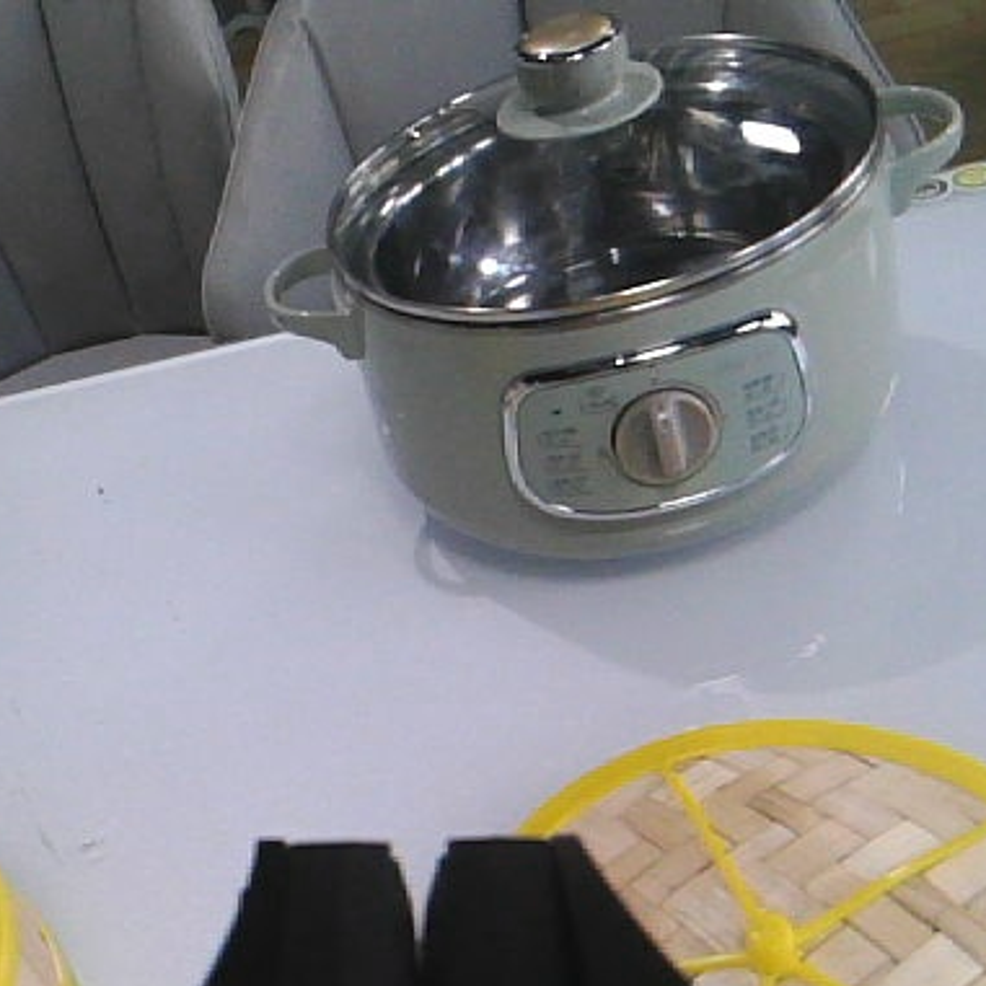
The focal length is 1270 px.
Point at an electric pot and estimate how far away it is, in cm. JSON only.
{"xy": [612, 298], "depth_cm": 47.1}
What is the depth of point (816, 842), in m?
0.407
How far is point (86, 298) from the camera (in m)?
1.530
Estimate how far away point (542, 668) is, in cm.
54.3
